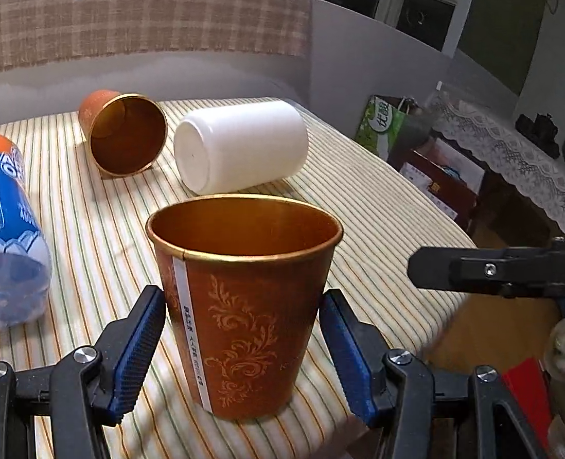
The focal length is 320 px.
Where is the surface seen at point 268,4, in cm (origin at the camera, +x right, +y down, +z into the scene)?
(-1.1, -35.3, 40.9)

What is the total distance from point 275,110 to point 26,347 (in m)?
0.241

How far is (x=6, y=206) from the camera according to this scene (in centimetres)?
10.7

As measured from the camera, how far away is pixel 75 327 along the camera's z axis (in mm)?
136

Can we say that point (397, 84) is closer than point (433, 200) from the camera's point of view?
No

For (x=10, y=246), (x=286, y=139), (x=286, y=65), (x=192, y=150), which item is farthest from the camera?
(x=286, y=65)

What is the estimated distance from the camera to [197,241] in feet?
0.442

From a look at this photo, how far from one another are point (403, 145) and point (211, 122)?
65.7cm

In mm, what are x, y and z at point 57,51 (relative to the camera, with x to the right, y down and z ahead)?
(-271, -221, 270)

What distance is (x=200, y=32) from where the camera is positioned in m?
0.383

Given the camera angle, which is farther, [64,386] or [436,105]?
[436,105]

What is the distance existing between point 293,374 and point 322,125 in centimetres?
38.2

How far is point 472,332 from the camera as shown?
1.749 ft

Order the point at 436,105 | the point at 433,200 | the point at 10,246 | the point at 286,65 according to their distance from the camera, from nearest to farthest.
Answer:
the point at 10,246 < the point at 286,65 < the point at 433,200 < the point at 436,105

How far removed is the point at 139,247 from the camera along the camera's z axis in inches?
7.55

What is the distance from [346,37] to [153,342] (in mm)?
655

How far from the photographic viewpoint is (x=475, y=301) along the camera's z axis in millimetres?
606

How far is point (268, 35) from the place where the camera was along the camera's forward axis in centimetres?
45.0

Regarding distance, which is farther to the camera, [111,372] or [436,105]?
[436,105]

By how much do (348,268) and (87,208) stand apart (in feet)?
0.655

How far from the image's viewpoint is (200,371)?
0.107 meters

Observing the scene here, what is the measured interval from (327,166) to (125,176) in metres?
0.214

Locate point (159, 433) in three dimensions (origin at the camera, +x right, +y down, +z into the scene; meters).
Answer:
(-0.052, 0.093, 0.113)
